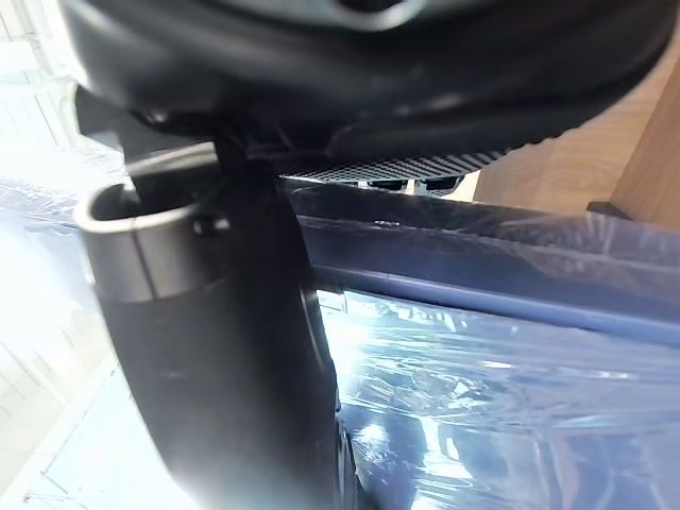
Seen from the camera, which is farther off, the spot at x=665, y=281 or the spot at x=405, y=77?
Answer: The spot at x=665, y=281
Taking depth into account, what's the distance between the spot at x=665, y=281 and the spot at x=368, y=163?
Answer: Around 7.8 cm
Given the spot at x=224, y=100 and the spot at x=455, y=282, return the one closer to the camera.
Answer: The spot at x=224, y=100
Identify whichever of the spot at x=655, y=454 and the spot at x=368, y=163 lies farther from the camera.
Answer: The spot at x=655, y=454
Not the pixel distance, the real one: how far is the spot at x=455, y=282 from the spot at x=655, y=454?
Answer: Around 9.7 cm
